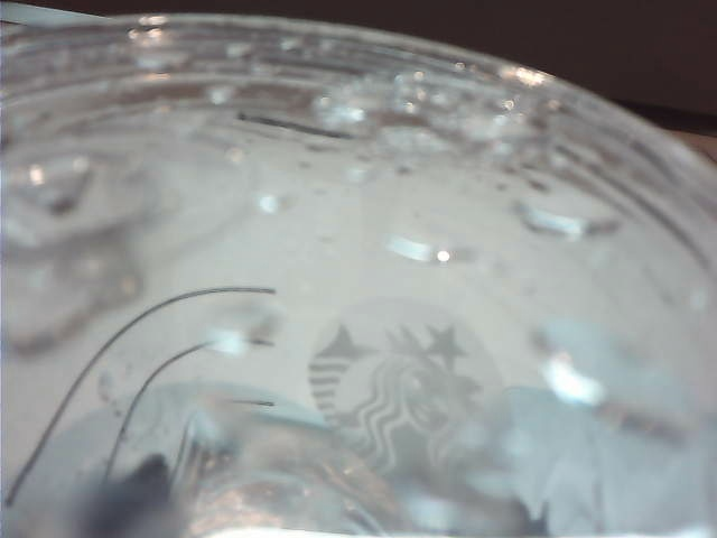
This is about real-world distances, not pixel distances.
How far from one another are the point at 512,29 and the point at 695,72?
0.17 meters

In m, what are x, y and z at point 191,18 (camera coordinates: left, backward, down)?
(0.154, -0.446, -0.220)

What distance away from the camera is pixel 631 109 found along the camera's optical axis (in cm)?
47.0

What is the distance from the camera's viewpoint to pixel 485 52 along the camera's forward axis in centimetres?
44.8

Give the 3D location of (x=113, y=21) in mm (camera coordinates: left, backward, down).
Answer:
(225, -451, -220)

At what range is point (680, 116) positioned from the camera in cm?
47.3

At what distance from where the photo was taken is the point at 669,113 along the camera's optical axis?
47.1 cm

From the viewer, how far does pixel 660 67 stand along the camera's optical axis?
444 mm

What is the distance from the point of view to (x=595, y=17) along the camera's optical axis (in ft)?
1.39

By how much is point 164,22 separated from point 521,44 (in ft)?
1.02

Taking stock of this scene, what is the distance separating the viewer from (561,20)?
427 millimetres

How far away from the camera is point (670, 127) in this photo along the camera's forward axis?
481 mm

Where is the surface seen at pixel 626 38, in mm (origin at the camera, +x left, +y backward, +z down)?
(-218, -431, -196)

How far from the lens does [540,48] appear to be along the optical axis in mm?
442

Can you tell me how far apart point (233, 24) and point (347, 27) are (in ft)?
0.33
